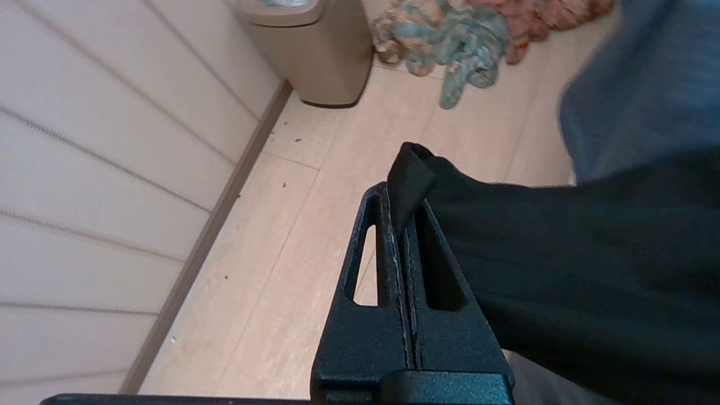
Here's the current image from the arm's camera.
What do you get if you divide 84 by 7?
Dividing 84 by 7 gives 12.
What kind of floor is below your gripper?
It is a pale, wood-look floor with a few dark bits of debris on it.
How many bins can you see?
Just one bin.
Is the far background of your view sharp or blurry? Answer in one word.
Blurry
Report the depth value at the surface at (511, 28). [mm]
876mm.
